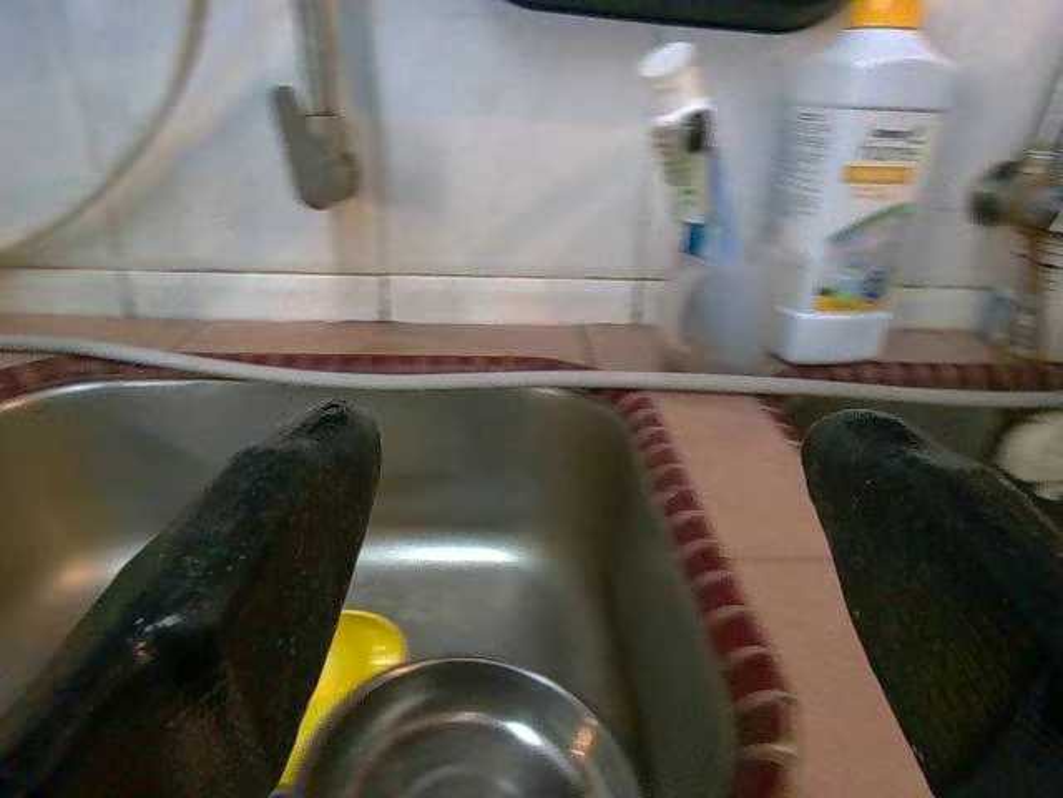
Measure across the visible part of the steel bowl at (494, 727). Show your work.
Real span ≈ 14.3 cm
Opposite edges: (323, 727), (603, 727)
Span in the image = 603 − 323 = 280 px
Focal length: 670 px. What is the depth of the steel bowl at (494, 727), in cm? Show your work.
Depth = focal length × real span / span in the image = 670 × 14.3 / 280 = 34.2 cm
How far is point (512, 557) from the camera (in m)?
0.47
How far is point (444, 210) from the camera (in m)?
0.47
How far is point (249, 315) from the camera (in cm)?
49.1
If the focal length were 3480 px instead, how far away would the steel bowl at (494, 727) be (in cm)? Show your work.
Depth = focal length × real span / span in the image = 3480 × 14.3 / 280 = 177.7 cm
